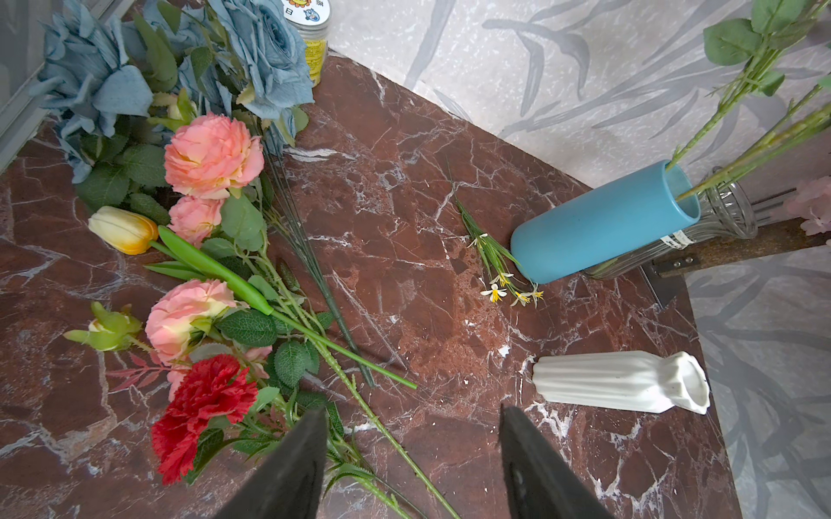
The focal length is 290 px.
A laser rangefinder at the camera fires one pulse that strikes both the blue vase and the red carnation. Does the reflection off the blue vase come back earlier? Format: JSON -> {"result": "no"}
If the blue vase and the red carnation were packed into a tray keeping their left-to-right order from the photo, which end would the red carnation go in, left or right? Format: JSON -> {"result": "left"}
If the aim is to nudge the red carnation so it ends up nearer the blue vase, should the gripper contact the red carnation on its right or left side from the camera's perspective? Format: JSON -> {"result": "left"}
Is it false that the red carnation is closer to the camera than the blue vase? Format: JSON -> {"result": "no"}
